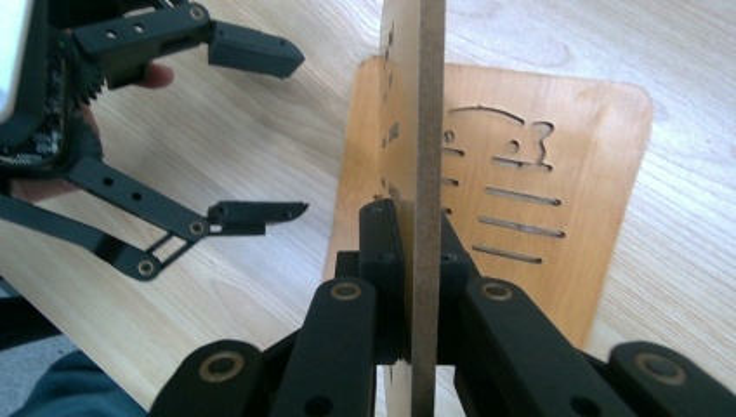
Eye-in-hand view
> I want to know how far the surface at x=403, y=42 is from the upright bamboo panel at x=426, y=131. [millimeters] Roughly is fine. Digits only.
29
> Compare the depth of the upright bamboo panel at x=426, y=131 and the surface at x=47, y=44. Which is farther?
surface at x=47, y=44
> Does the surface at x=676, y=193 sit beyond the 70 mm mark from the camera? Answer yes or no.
Yes.
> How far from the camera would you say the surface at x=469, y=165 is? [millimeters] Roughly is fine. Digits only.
188
